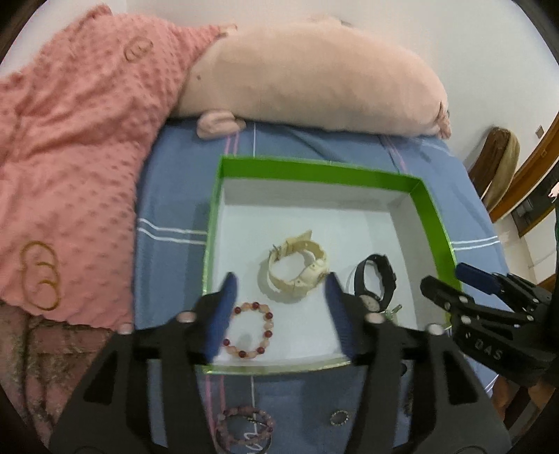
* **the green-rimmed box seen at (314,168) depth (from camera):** 238mm
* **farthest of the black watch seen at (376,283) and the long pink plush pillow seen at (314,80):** the long pink plush pillow
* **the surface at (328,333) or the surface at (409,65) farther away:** the surface at (409,65)
